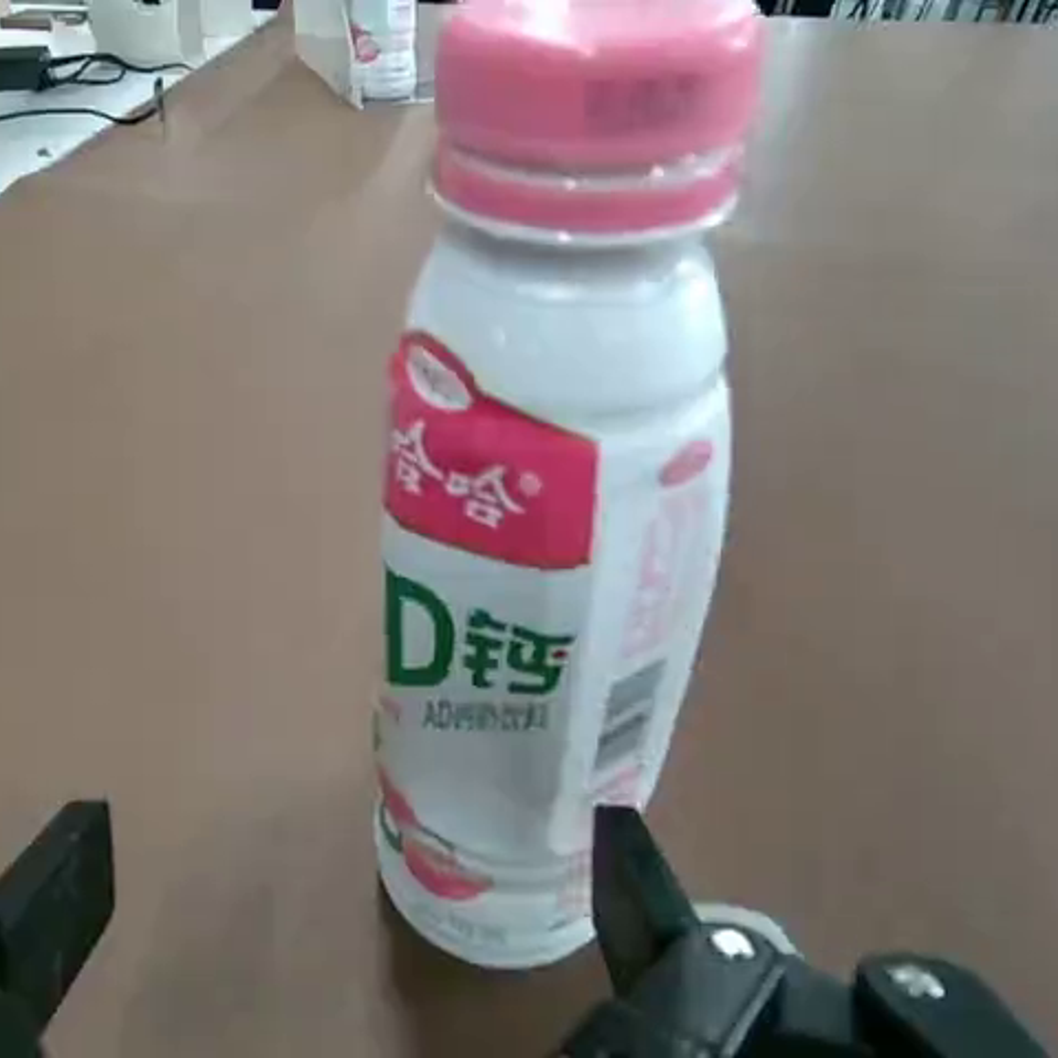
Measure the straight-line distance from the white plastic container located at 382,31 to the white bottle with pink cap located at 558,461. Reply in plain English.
It comes to 0.799m.

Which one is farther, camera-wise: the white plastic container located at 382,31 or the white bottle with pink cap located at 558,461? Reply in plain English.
The white plastic container is farther.

